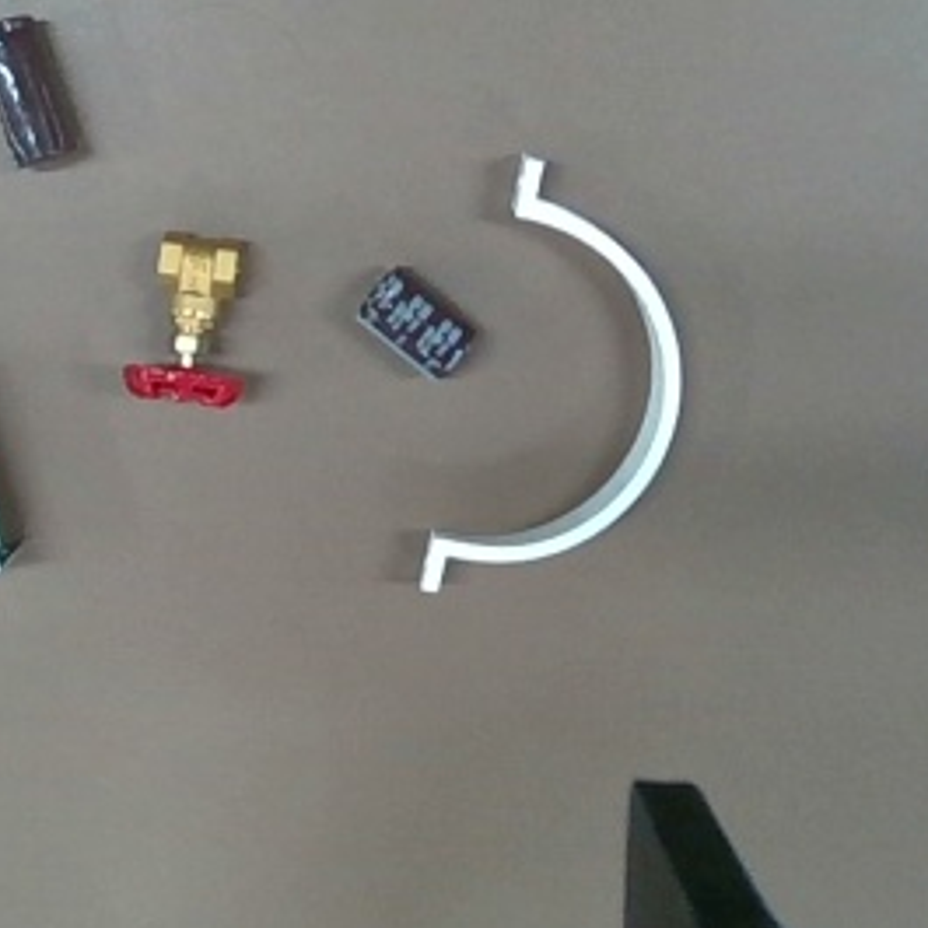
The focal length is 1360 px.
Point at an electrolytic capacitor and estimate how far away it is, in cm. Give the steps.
Position in the image: (8, 47)
Edges: (2, 18), (50, 161)
Size in the image = √((50 − 2)² + (161 − 18)²) = 151 px
Real size ≈ 6.4 cm
Distance = focal length × real size ÷ size in the image = 1360 × 6.4 ÷ 151 = 57.6 cm
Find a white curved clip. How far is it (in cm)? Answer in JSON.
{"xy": [569, 530], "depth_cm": 60.4}
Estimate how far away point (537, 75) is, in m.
0.592
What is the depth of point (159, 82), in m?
0.599
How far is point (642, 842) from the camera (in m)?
0.140
